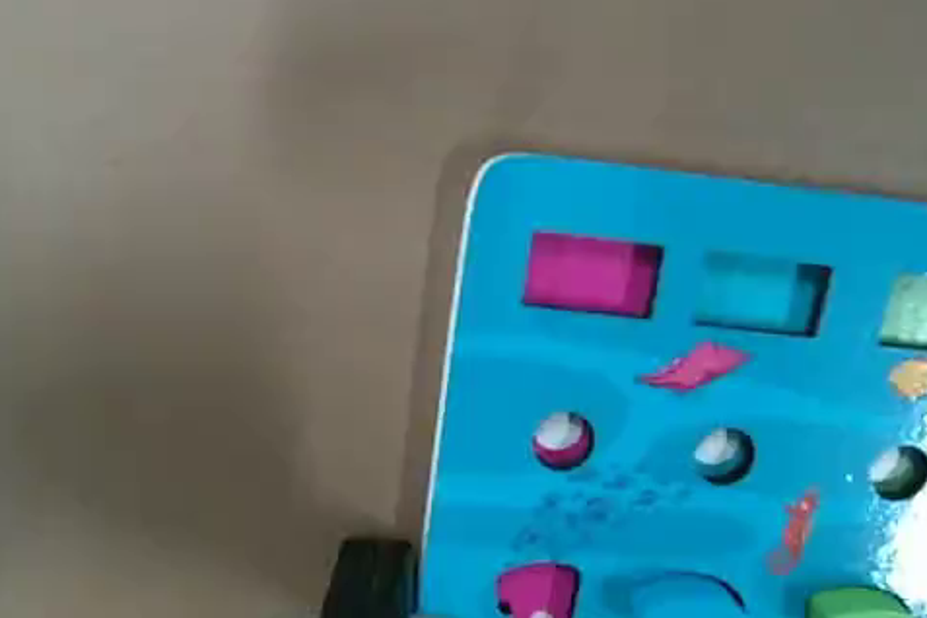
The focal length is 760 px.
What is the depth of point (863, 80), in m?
0.138
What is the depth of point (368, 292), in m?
0.144
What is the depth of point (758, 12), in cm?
13.5
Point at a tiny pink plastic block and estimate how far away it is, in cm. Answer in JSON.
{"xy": [578, 273], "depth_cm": 13.9}
